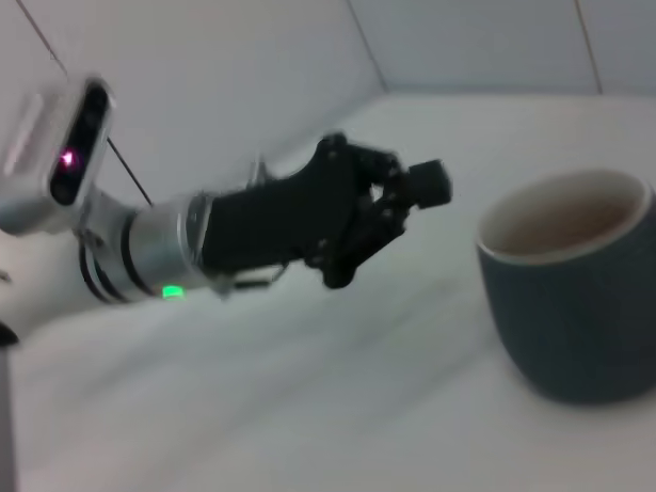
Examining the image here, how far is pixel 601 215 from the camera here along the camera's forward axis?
315mm

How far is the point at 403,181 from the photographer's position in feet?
1.157

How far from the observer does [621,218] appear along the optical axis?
30.4cm

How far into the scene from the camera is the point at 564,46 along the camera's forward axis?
614 mm

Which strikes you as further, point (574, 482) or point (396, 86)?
point (396, 86)

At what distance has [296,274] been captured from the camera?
0.582 metres

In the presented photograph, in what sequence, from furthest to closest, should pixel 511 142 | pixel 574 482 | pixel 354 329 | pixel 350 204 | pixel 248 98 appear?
1. pixel 248 98
2. pixel 511 142
3. pixel 354 329
4. pixel 350 204
5. pixel 574 482

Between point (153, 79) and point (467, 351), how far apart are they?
23.00 inches

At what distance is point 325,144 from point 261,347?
200 millimetres

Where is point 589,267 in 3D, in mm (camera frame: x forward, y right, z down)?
(271, 109, 9)

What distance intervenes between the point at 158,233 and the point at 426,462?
0.656 ft

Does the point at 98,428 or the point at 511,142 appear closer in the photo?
the point at 98,428

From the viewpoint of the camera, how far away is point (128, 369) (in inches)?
22.39

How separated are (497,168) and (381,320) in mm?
208

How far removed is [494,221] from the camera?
0.325 meters

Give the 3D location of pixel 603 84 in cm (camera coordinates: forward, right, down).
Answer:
(60.2, 25.4, -14.9)

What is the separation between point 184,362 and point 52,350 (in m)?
0.222

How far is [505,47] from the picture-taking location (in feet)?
2.242

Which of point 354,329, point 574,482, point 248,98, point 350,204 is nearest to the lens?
point 574,482

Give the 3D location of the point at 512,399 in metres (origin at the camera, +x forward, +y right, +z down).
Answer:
(0.343, 0.098, 0.081)

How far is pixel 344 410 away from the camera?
39.6 cm

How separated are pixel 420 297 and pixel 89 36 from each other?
541 millimetres

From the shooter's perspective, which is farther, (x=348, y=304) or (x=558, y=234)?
(x=348, y=304)
